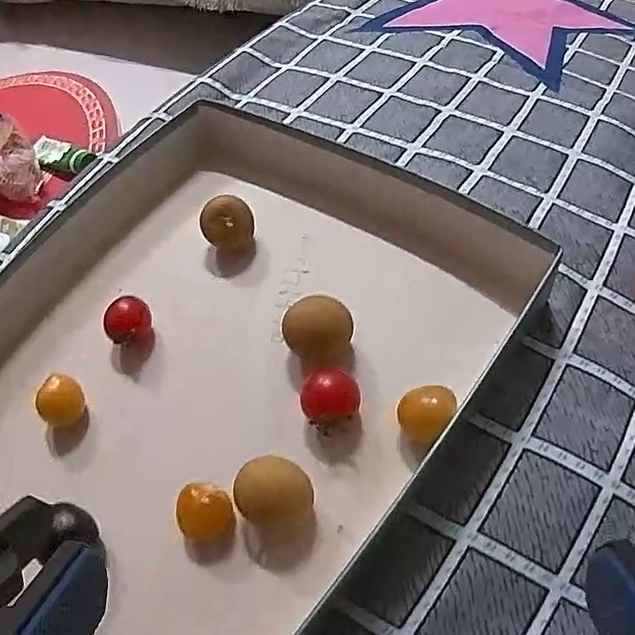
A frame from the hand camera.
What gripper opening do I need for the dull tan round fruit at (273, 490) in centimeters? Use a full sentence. The estimated width of the dull tan round fruit at (273, 490) is 2.6 cm.
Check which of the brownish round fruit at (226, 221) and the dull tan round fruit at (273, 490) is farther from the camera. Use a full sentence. Depth comparison of the brownish round fruit at (226, 221) and the dull tan round fruit at (273, 490): the farther is the brownish round fruit.
